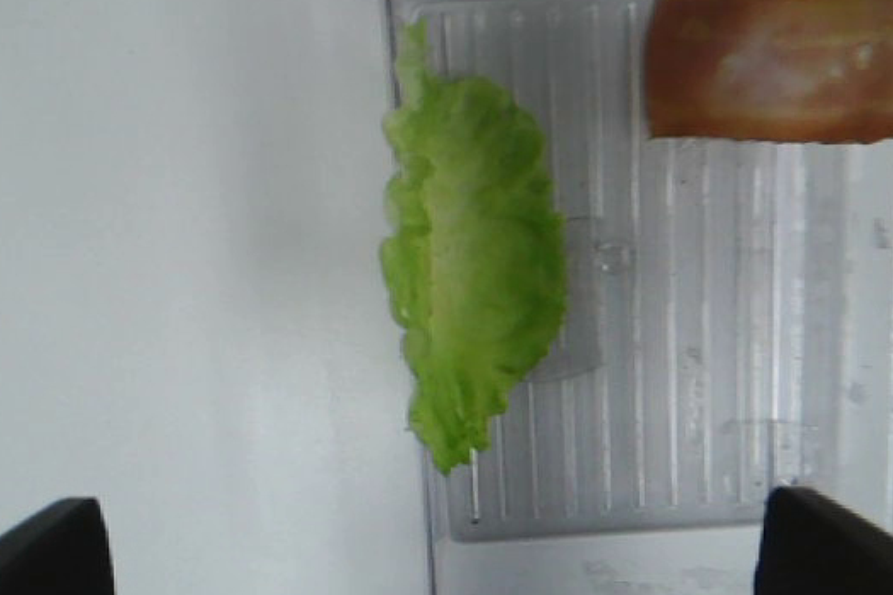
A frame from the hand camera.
which direction does the ruffled green toy lettuce leaf need to be dragged to reach the bacon, right or left? Right.
which vertical way in the frame should the gripper move to line up with the bacon? Up.
Relative to the photo, should the ruffled green toy lettuce leaf be pushed down or up so it arrives at the bacon? Up.
